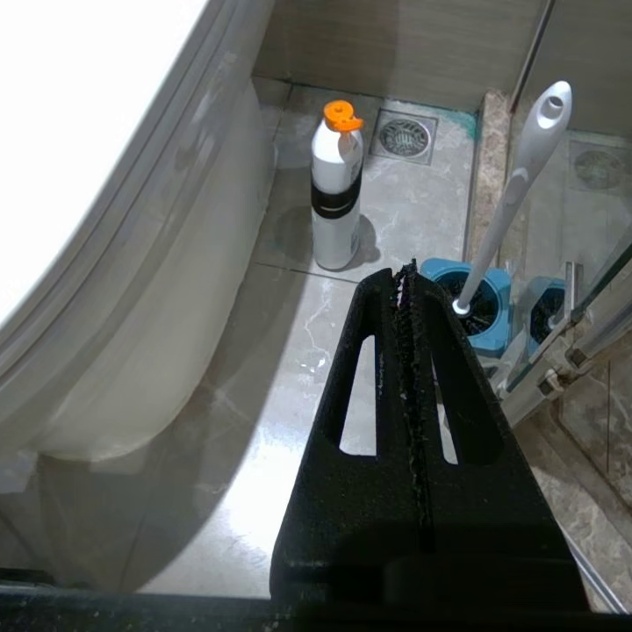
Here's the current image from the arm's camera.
the cleaner depth (from camera):
63 cm
the toilet brush depth (from camera):
42 cm
the floor drain depth (from camera):
88 cm
the cleaner width, estimated:
6 cm
